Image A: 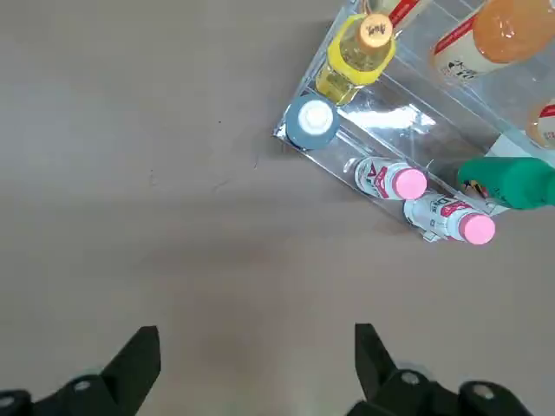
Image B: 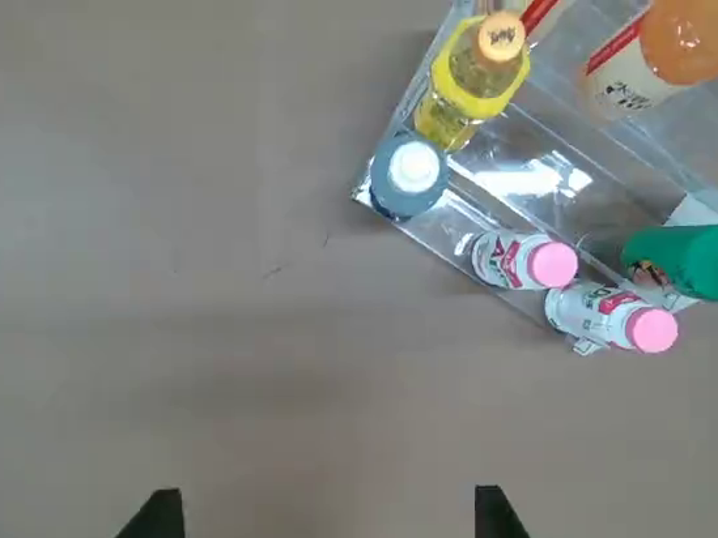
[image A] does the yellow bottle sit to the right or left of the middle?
right
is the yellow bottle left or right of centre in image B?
right
